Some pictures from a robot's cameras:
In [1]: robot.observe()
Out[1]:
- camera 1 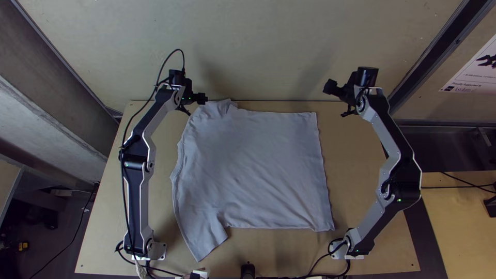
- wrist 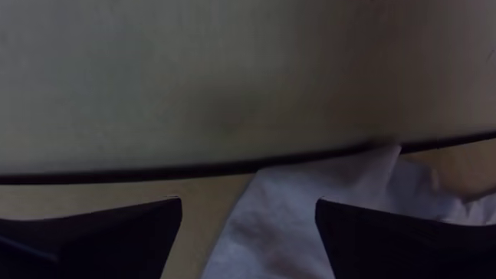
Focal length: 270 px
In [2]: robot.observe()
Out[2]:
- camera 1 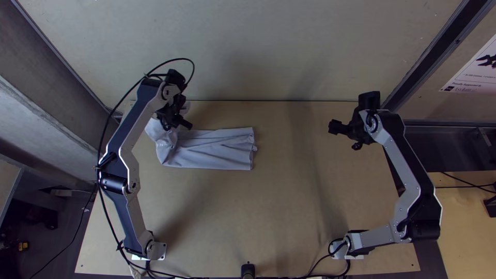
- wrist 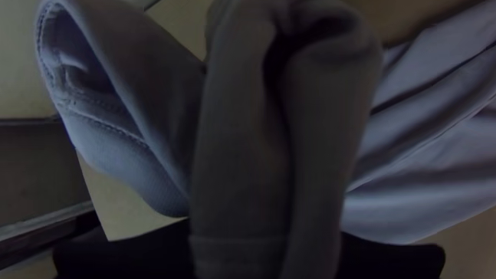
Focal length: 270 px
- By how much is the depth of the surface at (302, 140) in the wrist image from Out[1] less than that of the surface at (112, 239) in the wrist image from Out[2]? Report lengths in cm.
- 14.0 cm
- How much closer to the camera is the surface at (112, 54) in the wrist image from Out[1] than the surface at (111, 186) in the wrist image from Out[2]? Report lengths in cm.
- 22.7 cm
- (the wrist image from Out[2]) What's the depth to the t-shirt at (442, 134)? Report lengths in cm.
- 19.6 cm
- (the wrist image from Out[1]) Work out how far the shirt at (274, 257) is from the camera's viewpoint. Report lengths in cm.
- 17.9 cm
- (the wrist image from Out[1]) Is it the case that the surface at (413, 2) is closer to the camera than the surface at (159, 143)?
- yes
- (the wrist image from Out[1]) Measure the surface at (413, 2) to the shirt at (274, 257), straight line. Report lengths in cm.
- 18.8 cm
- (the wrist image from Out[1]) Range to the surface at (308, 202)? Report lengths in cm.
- 20.3 cm
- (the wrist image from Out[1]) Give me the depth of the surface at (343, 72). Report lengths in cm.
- 15.2 cm
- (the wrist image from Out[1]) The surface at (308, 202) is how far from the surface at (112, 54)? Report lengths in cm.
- 17.2 cm
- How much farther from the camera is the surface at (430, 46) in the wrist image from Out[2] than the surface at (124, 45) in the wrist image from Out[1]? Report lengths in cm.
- 8.1 cm
